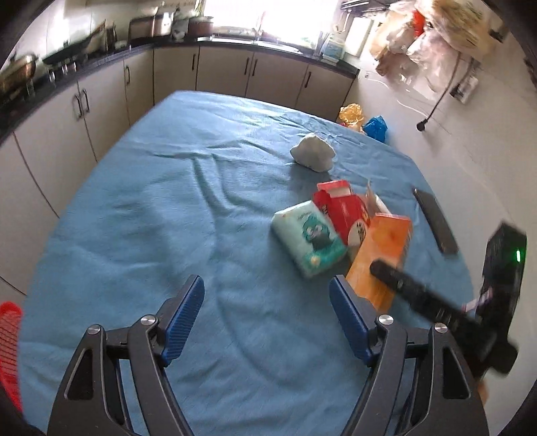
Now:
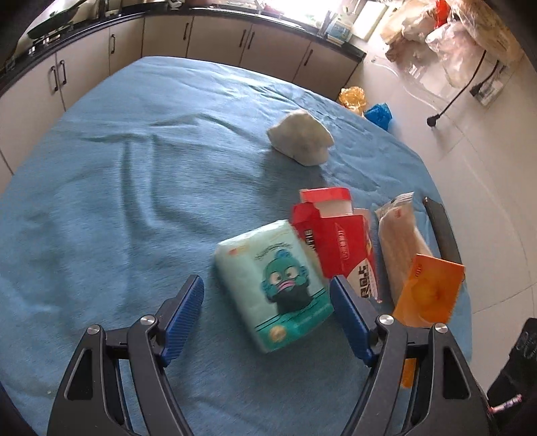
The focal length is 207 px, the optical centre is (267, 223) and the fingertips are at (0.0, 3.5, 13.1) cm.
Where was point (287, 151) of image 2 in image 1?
[305, 163]
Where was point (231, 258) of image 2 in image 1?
[283, 219]
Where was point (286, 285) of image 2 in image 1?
[317, 234]
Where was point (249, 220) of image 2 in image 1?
[288, 204]
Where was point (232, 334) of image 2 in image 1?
[286, 266]
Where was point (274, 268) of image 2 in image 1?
[308, 225]
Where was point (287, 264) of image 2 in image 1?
[315, 223]
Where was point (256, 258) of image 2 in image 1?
[298, 219]
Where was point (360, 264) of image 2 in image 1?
[356, 222]
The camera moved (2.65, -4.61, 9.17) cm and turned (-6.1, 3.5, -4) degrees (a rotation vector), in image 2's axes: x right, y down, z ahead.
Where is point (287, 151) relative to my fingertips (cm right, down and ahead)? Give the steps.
In image 1: (305, 163)
Lens distortion: too large to triangulate
Depth by eye ≈ 20.3 cm
Right of the camera ≈ 2.1 cm
Down from the camera ≈ -7.4 cm
Offset = (right, down, depth) - fingertips = (2.1, -7.4, 20.3) - (0.0, 3.5, 13.1) = (2.1, -10.9, 7.2) cm
Between the fingers? no
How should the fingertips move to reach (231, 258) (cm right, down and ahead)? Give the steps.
In image 1: (283, 219)
Lens distortion: small
Without the rotation = (283, 219) rotated by (6.1, -3.5, 4) degrees = (271, 198)
Shift in y = 198 - 258 = -60 px
Pixels from centre = 198 - 223 = -25 px
Depth = (focal length · move down - pixels from centre · move ahead) / shift = (207 · (-4.61) - (-25) · 9.17) / (-60) = (-954.27 - (-229.25)) / (-60) = -725.02 / (-60) = 12.1 cm
Right of the camera = (x - centre x) · depth / focal length = (231 - 267) · 12.1 / 207 = -2.1 cm
Down from the camera = (y - centre y) · depth / focal length = (258 - 223) · 12.1 / 207 = 2.0 cm
Offset = (right, down, depth) - fingertips = (-2.1, 2.0, 12.1) - (0.0, 3.5, 13.1) = (-2.1, -1.5, -1.0) cm
Between the fingers? maybe
